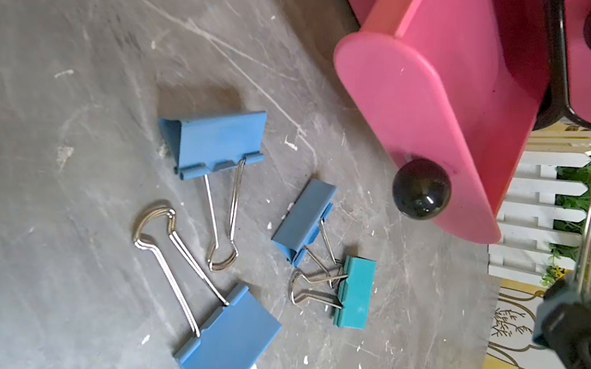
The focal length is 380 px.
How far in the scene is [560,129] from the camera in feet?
1.788

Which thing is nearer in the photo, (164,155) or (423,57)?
(423,57)

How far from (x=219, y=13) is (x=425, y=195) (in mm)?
136

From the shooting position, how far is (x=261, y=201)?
227 mm

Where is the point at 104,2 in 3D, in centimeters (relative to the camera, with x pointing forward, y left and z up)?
(15.4, 7.6, 6.8)

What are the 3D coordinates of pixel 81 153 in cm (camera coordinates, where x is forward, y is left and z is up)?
(15.1, 8.5, 1.2)

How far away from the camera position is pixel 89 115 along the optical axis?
0.500ft

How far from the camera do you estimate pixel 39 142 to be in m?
0.141

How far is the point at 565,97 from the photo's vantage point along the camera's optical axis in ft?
0.835

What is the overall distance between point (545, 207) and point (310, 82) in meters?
0.446

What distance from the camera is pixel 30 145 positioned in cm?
13.9

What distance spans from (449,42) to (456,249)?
318 millimetres

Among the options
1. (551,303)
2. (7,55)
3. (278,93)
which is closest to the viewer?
(7,55)

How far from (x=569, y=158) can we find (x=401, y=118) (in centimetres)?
42.8

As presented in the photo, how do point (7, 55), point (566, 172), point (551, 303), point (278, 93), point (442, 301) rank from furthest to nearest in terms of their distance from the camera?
1. point (566, 172)
2. point (442, 301)
3. point (278, 93)
4. point (551, 303)
5. point (7, 55)

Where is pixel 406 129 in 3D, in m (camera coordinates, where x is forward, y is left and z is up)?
(0.191, -0.055, 0.026)

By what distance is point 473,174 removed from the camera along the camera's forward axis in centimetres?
19.7

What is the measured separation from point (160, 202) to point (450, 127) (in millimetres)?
138

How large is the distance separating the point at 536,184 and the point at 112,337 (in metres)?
0.554

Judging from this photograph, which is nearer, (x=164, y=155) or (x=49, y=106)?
(x=49, y=106)

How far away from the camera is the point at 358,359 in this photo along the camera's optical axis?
33.0 centimetres

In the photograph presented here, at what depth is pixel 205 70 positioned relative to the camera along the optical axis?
19.1 centimetres

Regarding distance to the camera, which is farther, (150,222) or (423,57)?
(150,222)
